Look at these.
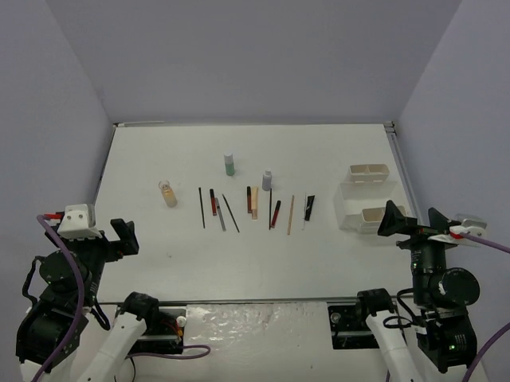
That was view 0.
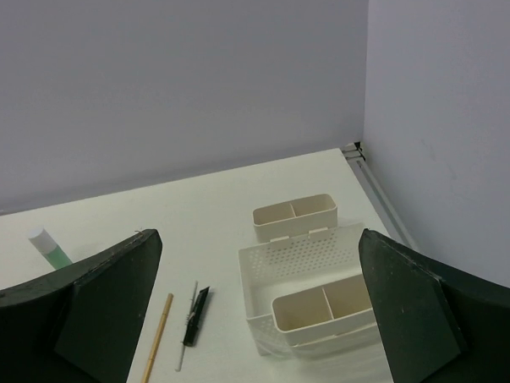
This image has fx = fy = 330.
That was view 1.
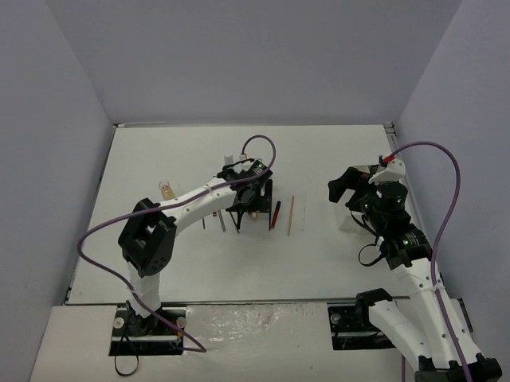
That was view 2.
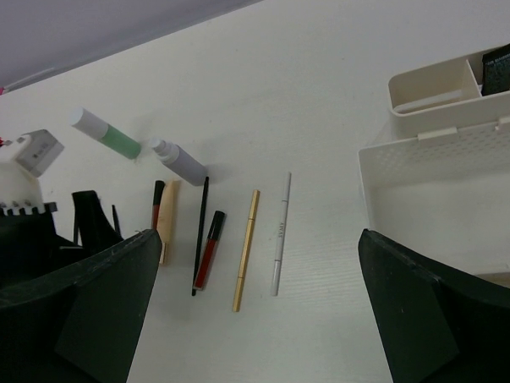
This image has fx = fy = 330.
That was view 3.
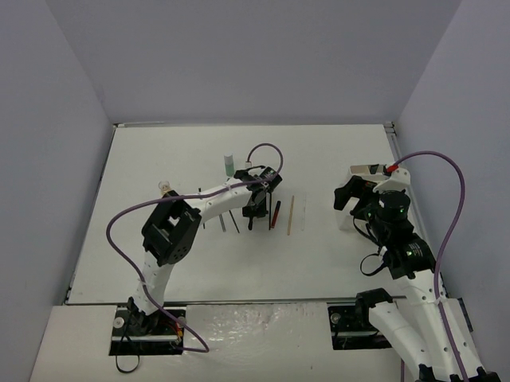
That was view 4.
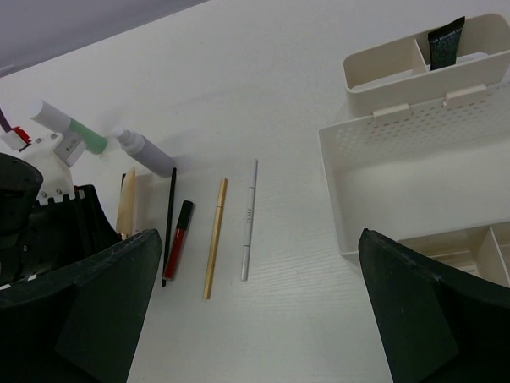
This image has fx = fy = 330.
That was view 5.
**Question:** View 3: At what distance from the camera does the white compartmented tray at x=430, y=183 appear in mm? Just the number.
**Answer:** 356

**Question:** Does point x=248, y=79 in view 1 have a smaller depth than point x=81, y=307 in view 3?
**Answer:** no

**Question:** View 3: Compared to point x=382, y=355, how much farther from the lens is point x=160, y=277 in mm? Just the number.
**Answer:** 126

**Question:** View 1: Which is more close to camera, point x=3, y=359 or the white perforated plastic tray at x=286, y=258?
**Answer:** point x=3, y=359

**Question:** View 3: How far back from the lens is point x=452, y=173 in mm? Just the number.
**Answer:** 348

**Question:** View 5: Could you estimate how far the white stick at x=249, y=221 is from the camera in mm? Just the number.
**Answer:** 407

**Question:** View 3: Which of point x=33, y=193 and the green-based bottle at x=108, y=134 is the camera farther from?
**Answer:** green-based bottle at x=108, y=134

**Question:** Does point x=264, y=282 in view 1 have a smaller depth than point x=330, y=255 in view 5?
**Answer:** no

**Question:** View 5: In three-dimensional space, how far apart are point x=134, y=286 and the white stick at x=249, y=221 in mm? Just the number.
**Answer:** 289

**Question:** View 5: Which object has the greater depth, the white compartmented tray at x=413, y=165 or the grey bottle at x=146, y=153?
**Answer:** grey bottle

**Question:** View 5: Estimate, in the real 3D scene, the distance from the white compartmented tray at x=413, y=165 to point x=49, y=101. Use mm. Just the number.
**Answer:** 637

